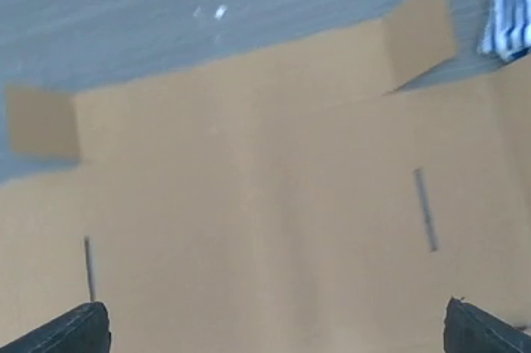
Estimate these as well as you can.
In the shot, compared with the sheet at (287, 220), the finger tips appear lower.
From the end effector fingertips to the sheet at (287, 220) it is 10.8 inches.
